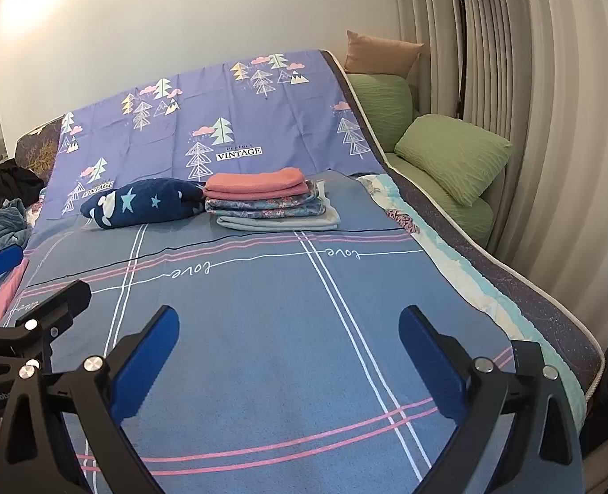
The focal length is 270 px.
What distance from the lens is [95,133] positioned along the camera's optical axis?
95.6cm

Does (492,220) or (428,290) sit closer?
(428,290)

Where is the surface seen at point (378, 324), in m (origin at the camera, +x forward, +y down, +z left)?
(0.329, 0.099, -0.094)

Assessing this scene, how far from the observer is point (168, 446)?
178mm

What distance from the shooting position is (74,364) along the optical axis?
9.02 inches

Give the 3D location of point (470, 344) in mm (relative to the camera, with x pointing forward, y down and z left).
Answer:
(313, 140, -233)

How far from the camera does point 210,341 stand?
28.8 centimetres

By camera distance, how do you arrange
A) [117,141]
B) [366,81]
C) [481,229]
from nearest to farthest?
[481,229]
[117,141]
[366,81]

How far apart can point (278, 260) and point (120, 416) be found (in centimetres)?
36.4

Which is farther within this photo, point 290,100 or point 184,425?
point 290,100

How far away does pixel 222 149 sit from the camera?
0.928m

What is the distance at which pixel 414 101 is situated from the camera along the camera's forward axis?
1.246 m

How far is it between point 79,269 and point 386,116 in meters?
1.304

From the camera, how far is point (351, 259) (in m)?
0.446

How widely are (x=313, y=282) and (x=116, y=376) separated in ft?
1.085

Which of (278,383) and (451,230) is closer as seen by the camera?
(278,383)

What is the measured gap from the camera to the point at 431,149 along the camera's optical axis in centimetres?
93.6

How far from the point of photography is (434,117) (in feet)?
3.318

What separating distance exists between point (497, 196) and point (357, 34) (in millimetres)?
947

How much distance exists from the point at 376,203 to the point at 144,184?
1.793 feet

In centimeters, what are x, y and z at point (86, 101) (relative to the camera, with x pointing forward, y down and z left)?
(99.1, -79.1, 120.8)

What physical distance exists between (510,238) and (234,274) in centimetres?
108.2

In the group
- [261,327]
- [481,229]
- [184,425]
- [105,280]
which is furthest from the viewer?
[481,229]
